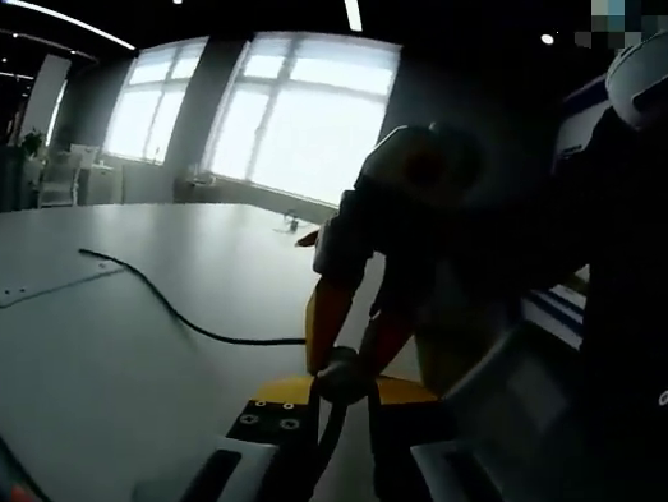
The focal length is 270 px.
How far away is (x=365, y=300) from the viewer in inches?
26.61

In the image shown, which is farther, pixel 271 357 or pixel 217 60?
pixel 217 60

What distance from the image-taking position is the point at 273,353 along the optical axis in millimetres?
355

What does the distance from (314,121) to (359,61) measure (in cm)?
82.8

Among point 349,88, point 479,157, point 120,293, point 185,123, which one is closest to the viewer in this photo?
point 479,157

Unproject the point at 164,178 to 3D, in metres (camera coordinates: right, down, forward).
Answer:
(-1.280, -0.549, 1.692)

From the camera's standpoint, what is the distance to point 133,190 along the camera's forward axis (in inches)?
53.20

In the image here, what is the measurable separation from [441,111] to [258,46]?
231.4 centimetres

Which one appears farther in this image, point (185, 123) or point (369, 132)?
point (185, 123)

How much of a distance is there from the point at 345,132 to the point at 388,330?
258.0 cm

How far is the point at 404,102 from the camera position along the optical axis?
217.9 cm

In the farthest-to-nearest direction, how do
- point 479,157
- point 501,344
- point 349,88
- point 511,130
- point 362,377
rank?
point 349,88 → point 511,130 → point 501,344 → point 479,157 → point 362,377

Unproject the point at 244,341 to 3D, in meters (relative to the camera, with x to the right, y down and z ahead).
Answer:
(-0.127, 0.127, 0.352)

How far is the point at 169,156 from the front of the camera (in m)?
2.86

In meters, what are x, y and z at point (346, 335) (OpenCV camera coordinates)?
(0.022, 0.152, 0.470)

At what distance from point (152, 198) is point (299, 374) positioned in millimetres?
1757

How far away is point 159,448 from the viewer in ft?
0.48

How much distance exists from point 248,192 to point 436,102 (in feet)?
6.72

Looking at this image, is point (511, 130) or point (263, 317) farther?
point (511, 130)

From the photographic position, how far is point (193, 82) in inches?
106.06

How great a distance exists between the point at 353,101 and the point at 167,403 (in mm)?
2743

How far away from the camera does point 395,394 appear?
0.09 metres

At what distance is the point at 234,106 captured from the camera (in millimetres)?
2682
